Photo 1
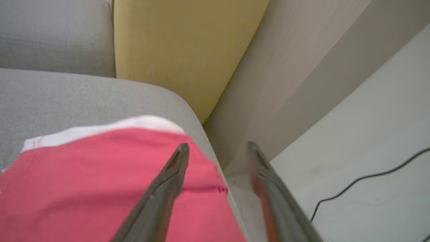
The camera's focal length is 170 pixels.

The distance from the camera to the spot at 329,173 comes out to 543 millimetres.
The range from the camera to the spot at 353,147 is 482 millimetres.
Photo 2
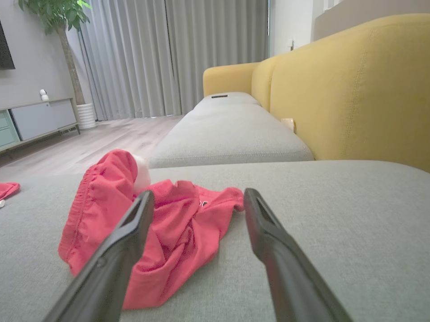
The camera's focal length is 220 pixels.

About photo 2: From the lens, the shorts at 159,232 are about 212 millimetres away.
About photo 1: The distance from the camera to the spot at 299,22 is 358 millimetres.
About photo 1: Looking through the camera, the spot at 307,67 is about 349 millimetres away.
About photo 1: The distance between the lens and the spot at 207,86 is 466 millimetres.
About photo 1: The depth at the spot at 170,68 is 390 millimetres.
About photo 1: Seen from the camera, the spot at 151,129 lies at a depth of 256 millimetres.
